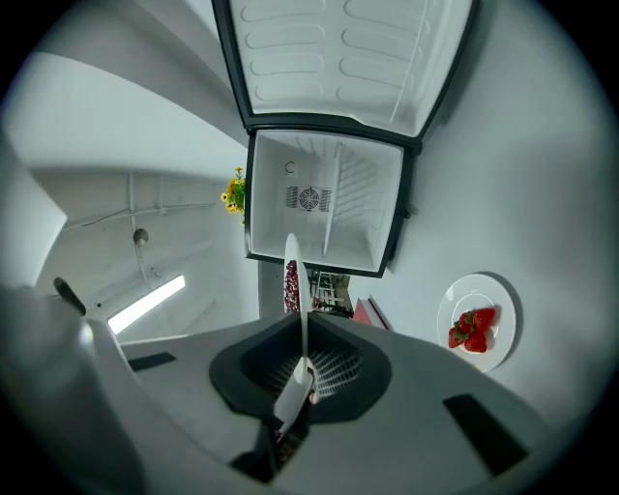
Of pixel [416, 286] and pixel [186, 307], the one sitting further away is pixel [186, 307].
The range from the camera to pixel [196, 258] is 254.4 centimeters.
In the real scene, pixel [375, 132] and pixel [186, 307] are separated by 362.4 centimeters, point to point.
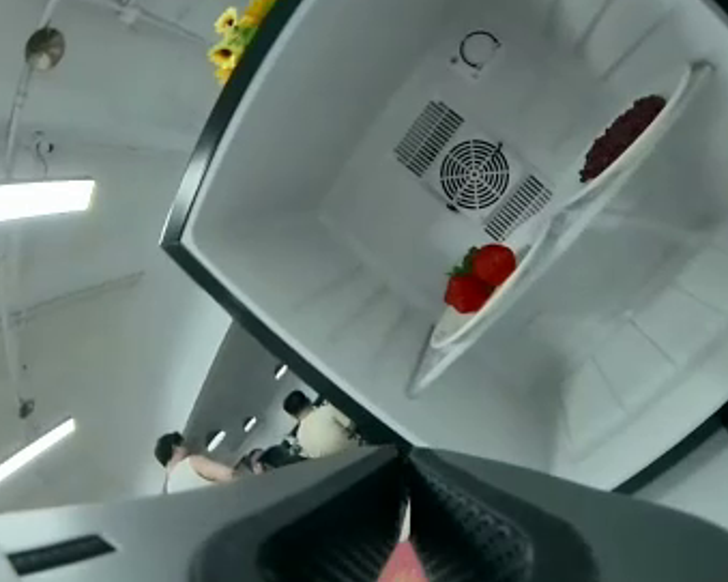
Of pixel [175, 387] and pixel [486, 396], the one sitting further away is pixel [175, 387].
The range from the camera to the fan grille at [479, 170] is 35.1 centimeters.
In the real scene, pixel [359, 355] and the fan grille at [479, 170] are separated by 25.2 centimeters, point to point.
